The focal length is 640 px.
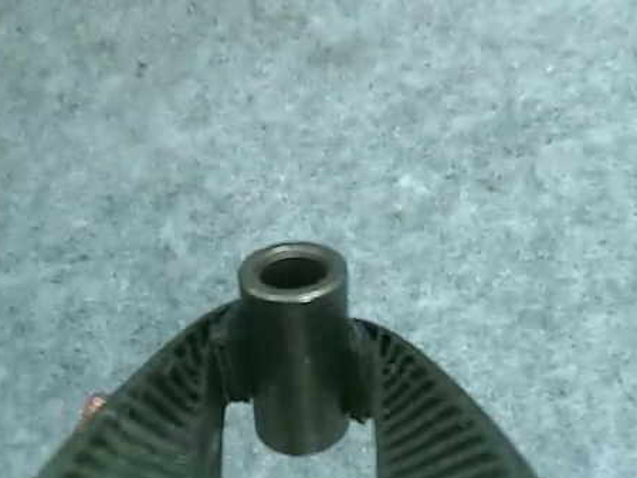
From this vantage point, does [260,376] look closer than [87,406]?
Yes

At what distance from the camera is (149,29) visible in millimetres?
181

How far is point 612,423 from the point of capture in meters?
0.150

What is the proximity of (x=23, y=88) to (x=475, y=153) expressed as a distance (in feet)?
0.426

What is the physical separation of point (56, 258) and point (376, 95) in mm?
98

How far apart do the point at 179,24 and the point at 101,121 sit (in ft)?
0.115

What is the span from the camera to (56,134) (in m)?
0.183

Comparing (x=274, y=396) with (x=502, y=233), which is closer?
(x=274, y=396)

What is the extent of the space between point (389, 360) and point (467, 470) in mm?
29

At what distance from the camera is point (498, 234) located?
15.8cm

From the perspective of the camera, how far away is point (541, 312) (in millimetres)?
155

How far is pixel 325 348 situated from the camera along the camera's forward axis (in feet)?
0.360

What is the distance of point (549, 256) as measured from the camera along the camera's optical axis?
6.13 inches

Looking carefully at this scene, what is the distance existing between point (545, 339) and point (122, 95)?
0.426 feet

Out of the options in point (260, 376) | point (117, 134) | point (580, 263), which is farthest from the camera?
point (117, 134)

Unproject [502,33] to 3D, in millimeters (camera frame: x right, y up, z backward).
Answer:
(48, 54, -163)

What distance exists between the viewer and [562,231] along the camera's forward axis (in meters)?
0.156

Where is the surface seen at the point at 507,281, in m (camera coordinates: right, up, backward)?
(0.046, -0.010, -0.157)

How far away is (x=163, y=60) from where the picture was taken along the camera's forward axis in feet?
0.587

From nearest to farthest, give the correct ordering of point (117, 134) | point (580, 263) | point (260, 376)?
point (260, 376) → point (580, 263) → point (117, 134)

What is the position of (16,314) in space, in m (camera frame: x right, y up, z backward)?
(-0.082, -0.020, -0.179)

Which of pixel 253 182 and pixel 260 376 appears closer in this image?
pixel 260 376

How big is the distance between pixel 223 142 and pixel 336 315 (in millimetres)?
81
